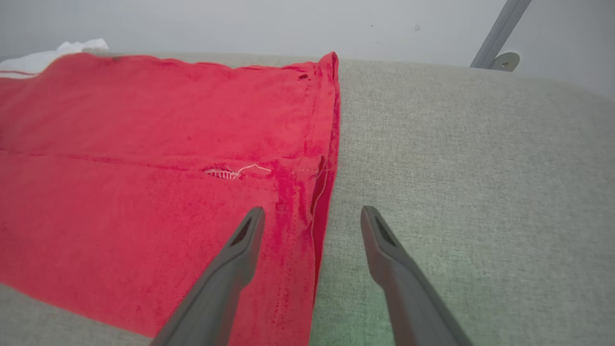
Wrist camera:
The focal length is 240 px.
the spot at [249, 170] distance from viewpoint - 16 centimeters
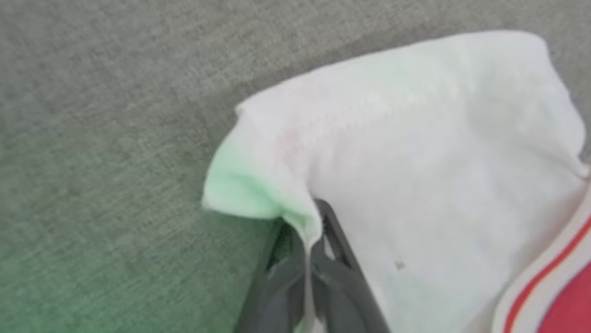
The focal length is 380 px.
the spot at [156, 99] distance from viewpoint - 11 centimeters
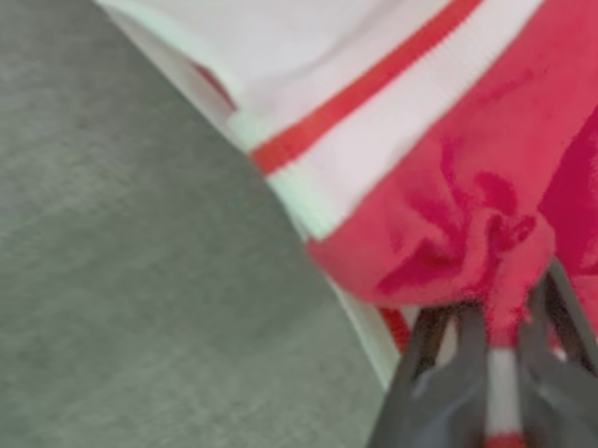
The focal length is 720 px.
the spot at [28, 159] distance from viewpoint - 15 centimeters
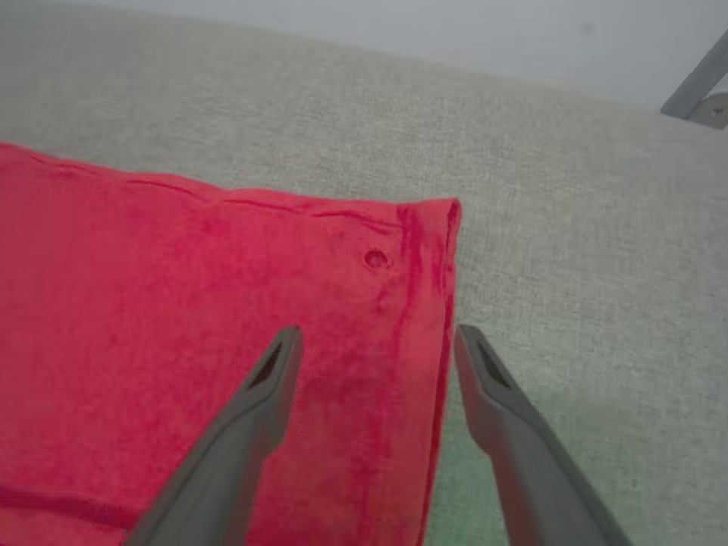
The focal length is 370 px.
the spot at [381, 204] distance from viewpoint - 16 centimeters
